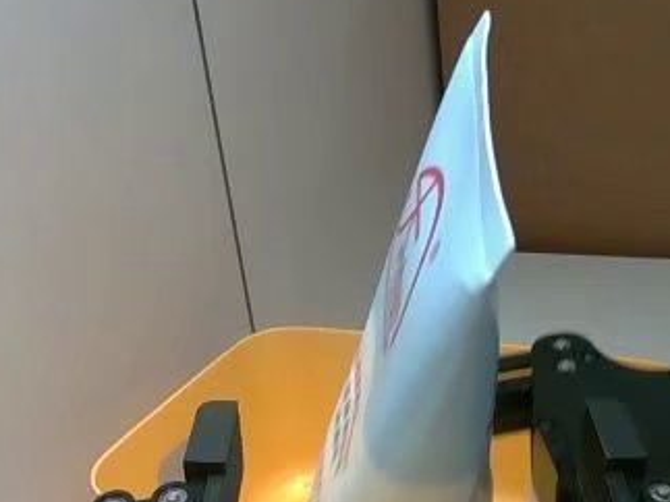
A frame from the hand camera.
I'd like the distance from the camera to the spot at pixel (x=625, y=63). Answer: Approx. 87.4 centimeters
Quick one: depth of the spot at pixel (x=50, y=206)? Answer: Approx. 45.0 centimeters
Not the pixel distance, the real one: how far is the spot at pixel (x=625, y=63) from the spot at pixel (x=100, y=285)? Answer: Approx. 63.7 centimeters
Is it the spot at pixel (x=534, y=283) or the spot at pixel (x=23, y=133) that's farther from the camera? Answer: The spot at pixel (x=534, y=283)
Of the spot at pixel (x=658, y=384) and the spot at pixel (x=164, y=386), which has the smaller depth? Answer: The spot at pixel (x=658, y=384)
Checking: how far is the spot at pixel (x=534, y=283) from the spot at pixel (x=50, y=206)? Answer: Approx. 59.3 centimeters
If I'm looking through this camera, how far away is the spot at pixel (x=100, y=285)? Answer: Approx. 48.8 centimeters
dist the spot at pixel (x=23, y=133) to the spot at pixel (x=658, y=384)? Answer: Approx. 34.3 centimeters
